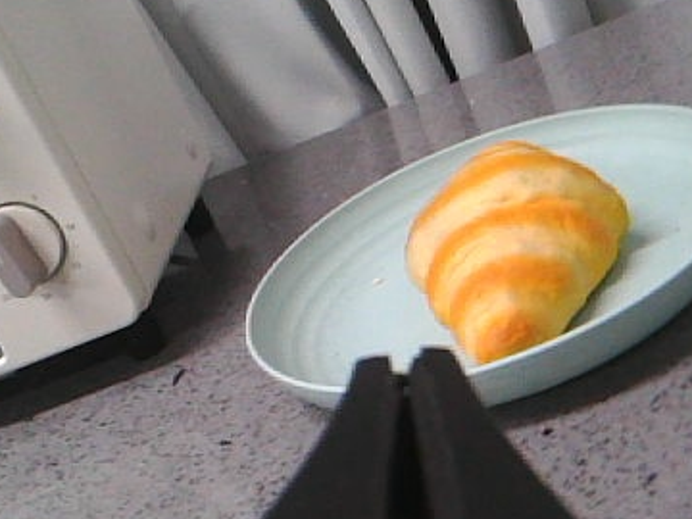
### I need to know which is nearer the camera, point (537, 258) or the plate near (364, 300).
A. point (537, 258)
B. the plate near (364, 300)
A.

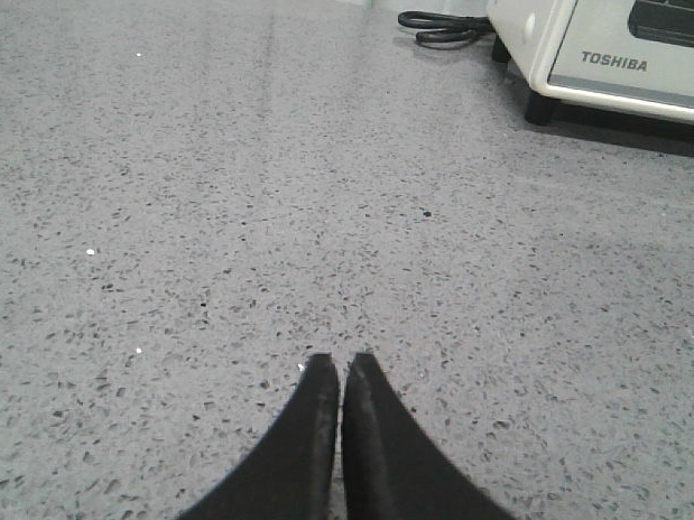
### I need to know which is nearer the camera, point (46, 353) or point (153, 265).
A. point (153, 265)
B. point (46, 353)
B.

